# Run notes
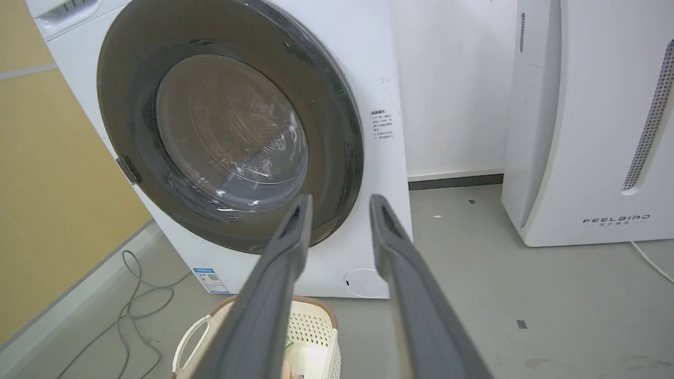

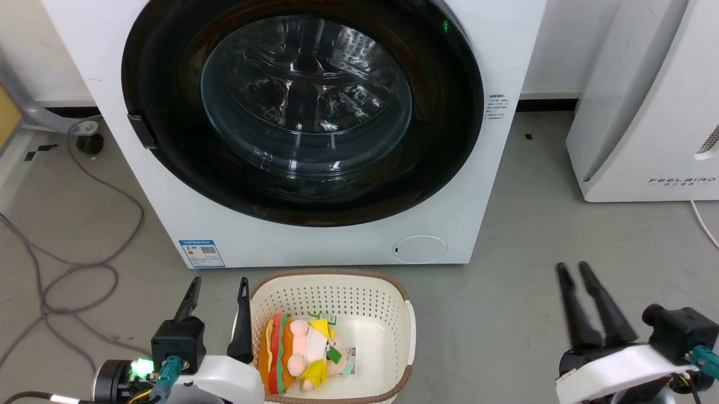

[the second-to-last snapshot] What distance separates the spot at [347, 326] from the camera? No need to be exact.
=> Approximately 62 cm.
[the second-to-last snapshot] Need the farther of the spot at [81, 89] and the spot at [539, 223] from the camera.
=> The spot at [539, 223].
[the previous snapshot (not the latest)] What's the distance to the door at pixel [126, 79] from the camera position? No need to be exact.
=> 41 cm or so.
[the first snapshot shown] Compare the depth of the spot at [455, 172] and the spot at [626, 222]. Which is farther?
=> The spot at [455, 172] is further.
